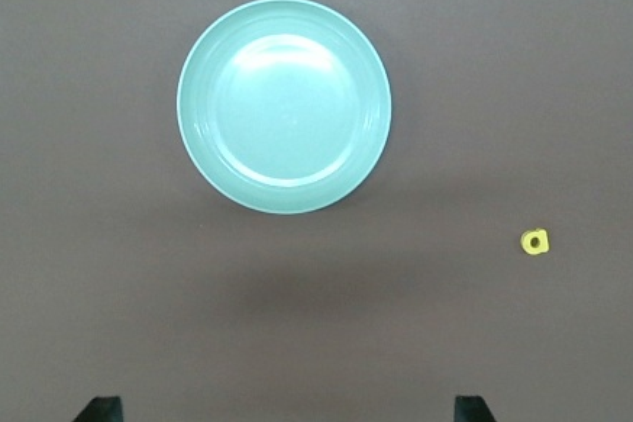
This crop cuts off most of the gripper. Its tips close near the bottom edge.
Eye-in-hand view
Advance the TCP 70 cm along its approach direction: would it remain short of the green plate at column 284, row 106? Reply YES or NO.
NO
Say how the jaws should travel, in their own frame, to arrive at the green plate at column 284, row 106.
Left by 0.030 m, then up by 0.114 m, then forward by 0.379 m
